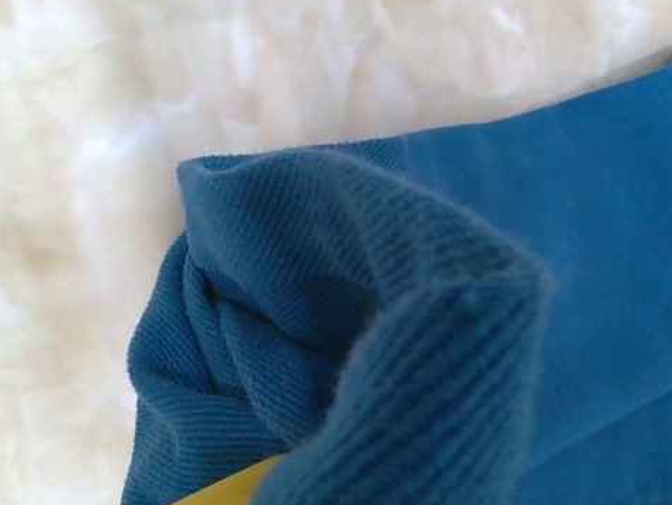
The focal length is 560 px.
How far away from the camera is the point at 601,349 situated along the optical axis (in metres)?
0.254

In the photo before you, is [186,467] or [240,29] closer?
[186,467]

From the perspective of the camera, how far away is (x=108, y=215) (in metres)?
0.173

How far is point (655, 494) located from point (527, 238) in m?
0.155

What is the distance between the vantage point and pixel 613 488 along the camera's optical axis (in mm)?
263

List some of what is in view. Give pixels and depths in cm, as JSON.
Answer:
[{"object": "marbled table", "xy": [29, 154], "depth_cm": 16.3}]

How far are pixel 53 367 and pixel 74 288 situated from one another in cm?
2.5

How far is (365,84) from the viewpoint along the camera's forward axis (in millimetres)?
213

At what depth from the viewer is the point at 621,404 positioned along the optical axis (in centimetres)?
25.8

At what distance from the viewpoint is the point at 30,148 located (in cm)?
16.3

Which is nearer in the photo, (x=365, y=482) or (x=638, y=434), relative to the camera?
(x=365, y=482)

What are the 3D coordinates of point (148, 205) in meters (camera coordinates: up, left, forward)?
(0.015, 0.060, 0.178)

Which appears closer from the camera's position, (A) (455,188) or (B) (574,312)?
(A) (455,188)

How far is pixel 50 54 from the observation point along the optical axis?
165 mm

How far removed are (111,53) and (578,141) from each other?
19.9 centimetres

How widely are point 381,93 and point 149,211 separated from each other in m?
0.097

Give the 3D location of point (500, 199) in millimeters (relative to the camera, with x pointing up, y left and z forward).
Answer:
(22, -69, 235)

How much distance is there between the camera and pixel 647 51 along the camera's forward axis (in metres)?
0.285
